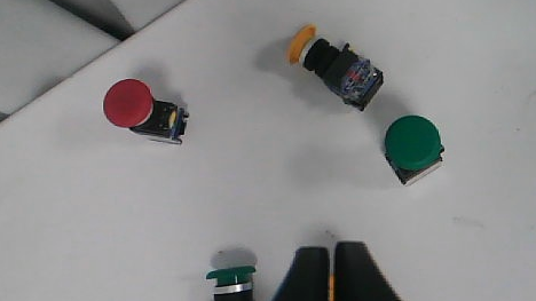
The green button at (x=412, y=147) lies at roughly 39 centimetres from the camera.
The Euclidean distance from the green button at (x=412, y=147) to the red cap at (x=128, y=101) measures 22 centimetres.
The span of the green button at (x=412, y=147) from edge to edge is 4 centimetres.
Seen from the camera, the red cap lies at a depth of 43 centimetres.
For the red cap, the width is 4 centimetres.
